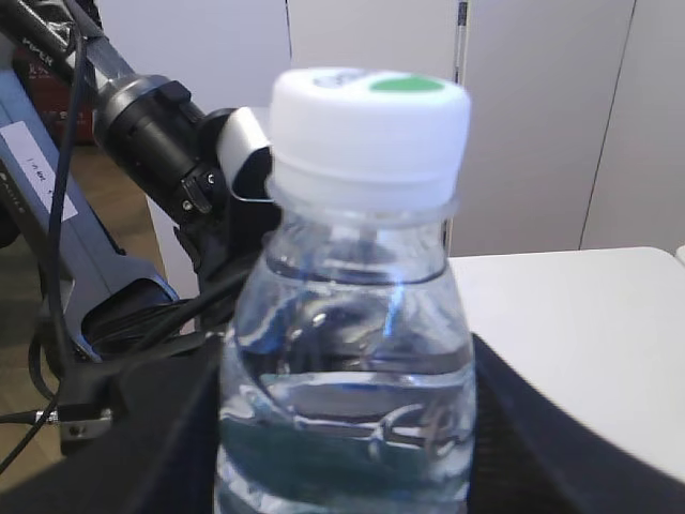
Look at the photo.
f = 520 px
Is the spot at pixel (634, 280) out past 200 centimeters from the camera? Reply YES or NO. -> NO
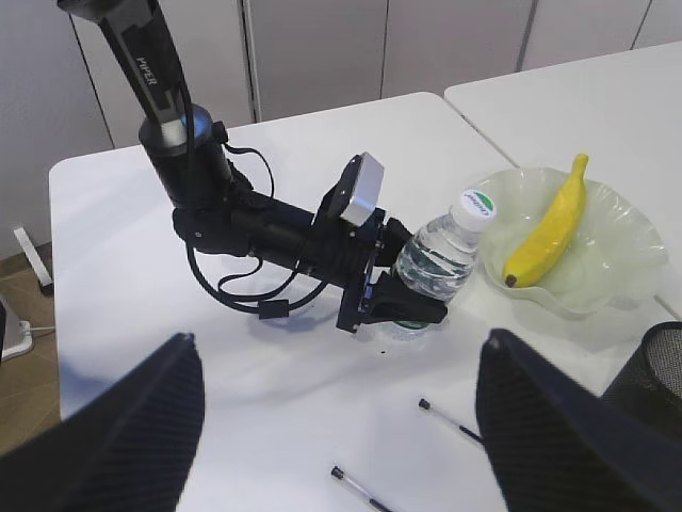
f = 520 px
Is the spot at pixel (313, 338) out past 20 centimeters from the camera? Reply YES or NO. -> YES
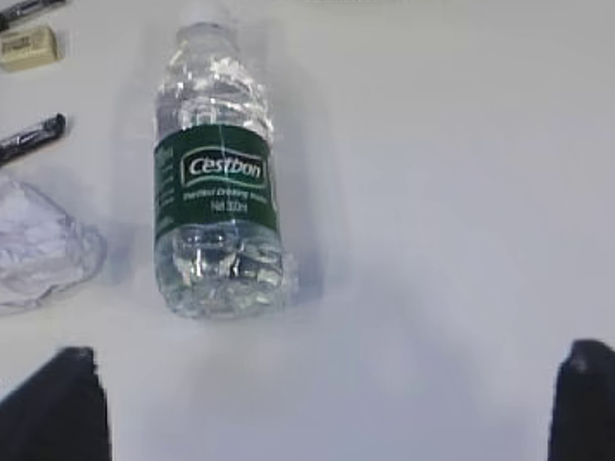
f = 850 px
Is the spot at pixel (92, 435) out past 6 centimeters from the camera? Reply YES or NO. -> YES
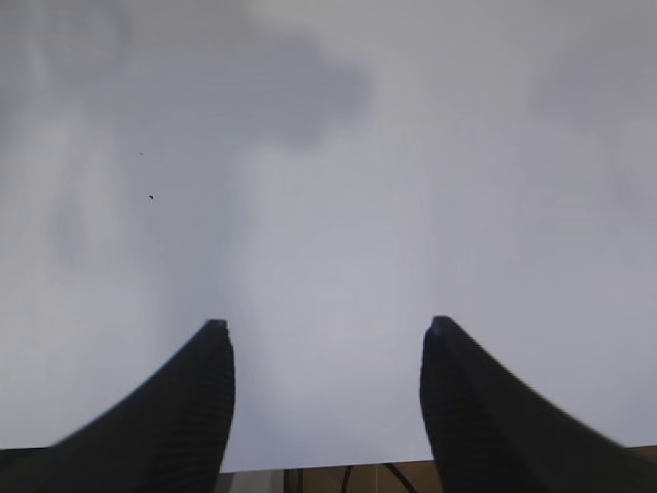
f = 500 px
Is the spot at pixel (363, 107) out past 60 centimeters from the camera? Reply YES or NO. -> NO
